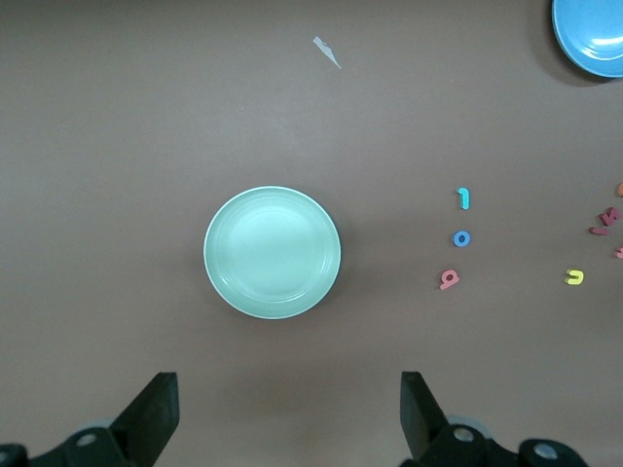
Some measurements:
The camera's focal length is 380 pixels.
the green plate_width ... 197 mm
